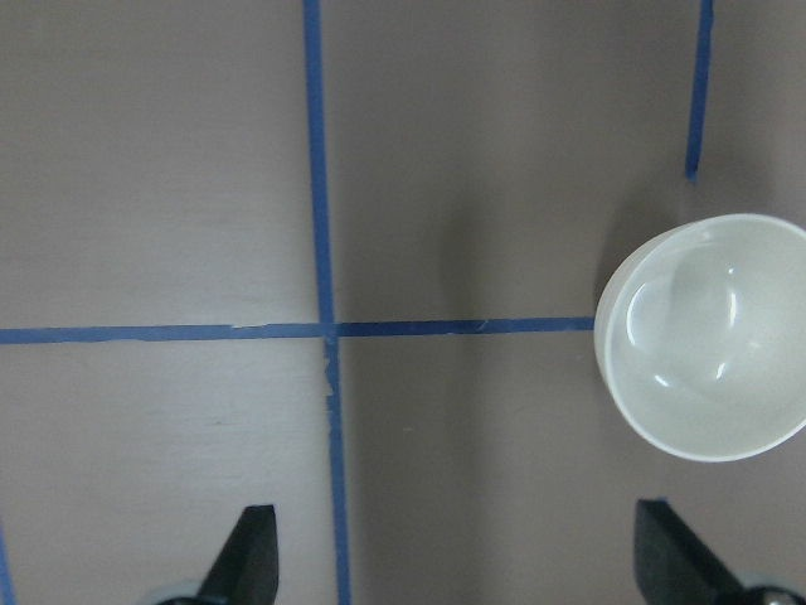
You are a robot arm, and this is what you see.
1. Compute the x-y correction (tool frame, no approach) needed to point the gripper at the bowl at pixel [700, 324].
right: 18.8 cm, up: 1.6 cm
2. What is the forward (approach-axis) distance from the jaw tips to the bowl?
24.7 cm
